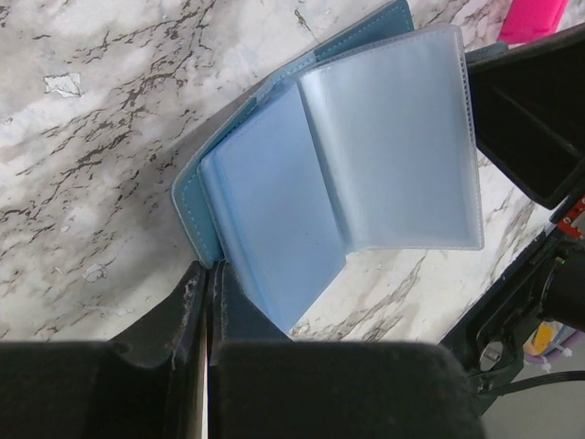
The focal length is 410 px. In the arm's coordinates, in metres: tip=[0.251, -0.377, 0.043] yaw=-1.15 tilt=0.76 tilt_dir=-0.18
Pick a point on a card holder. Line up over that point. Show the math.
Card holder: at (357, 148)
Where the gripper would land: (183, 248)
Gap right in the picture ≈ 0.067 m
Gap up in the picture ≈ 0.042 m
Picture right, in the arm's axes = (cos(yaw), sin(yaw)) = (cos(-1.15), sin(-1.15)) = (0.408, -0.913)
Picture up, in the arm's axes = (-sin(yaw), cos(yaw)) = (0.913, 0.408)
Move = gap right × picture right + gap up × picture up = 0.067 × (0.408, -0.913) + 0.042 × (0.913, 0.408) = (0.066, -0.044) m
New position = tip + move = (0.251, -0.377) + (0.066, -0.044) = (0.317, -0.421) m
Length of the move = √(0.066² + (-0.044)²) = 0.079 m
Lined up to begin with (within 0.02 m)? 0.079 ≥ 0.02, so no
